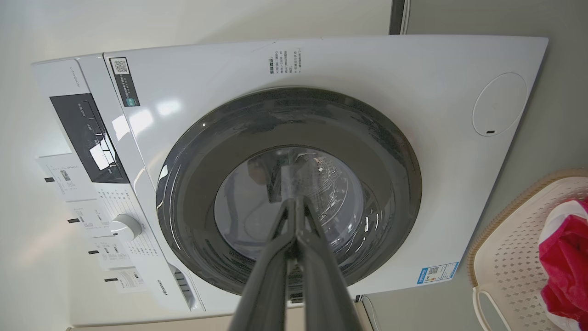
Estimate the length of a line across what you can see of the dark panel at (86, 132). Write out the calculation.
True span ≈ 15.4 cm
Endpoints: (70, 95), (109, 183)
Span in the image = √((109 − 70)² + (183 − 95)²) = 96 px
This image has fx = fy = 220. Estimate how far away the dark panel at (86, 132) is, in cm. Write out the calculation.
Distance = focal length × true span ÷ span in the image = 220 × 15.4 ÷ 96 = 35.3 cm
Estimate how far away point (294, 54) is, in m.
0.326
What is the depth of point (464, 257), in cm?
56.7
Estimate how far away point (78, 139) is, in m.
0.360
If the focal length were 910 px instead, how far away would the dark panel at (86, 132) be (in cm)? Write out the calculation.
Distance = focal length × true span ÷ span in the image = 910 × 15.4 ÷ 96 = 146.0 cm
